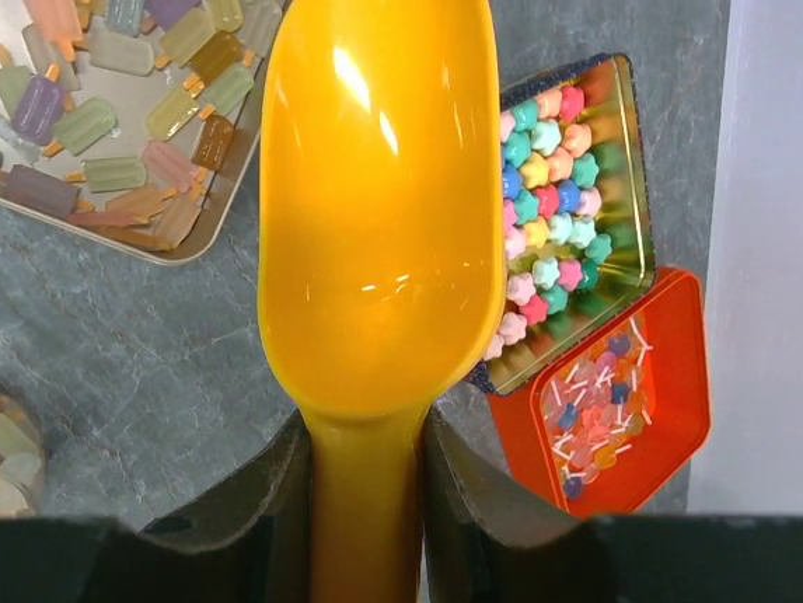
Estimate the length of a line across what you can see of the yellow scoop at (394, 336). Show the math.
Actual size ≈ 5.0 cm
Edges: (262, 336), (489, 336)
Apparent size = 489 − 262 = 227 px
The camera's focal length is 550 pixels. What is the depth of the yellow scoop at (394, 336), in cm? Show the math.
Depth = focal length × actual size / apparent size = 550 × 5.0 / 227 = 12.1 cm
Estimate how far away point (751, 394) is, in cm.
54.9
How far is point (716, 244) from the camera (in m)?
0.529
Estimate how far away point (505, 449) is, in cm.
44.9
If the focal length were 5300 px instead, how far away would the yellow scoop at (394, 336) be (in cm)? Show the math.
Depth = focal length × actual size / apparent size = 5300 × 5.0 / 227 = 116.7 cm
